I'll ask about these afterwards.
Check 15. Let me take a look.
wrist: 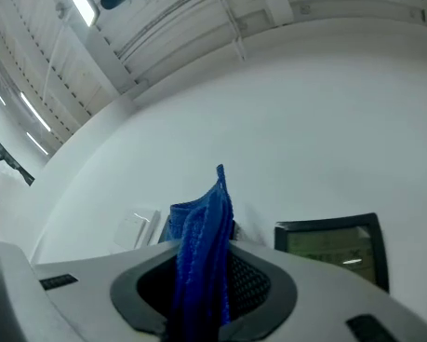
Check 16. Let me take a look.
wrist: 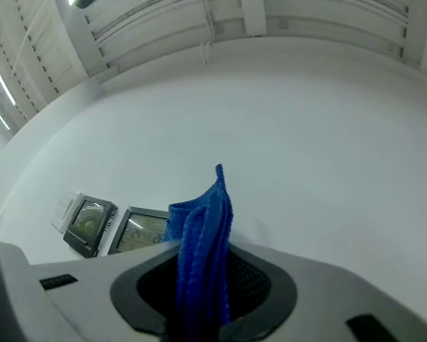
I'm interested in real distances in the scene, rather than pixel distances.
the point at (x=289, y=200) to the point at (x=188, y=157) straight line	155 mm.
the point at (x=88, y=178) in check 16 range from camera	251 mm.
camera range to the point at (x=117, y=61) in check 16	1218 mm.
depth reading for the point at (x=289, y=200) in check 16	136 mm.
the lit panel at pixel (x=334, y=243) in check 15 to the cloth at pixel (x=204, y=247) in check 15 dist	93 mm.
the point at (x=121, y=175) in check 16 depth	231 mm.
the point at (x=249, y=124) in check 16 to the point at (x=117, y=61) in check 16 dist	1979 mm.
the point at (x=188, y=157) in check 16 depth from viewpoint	220 mm.
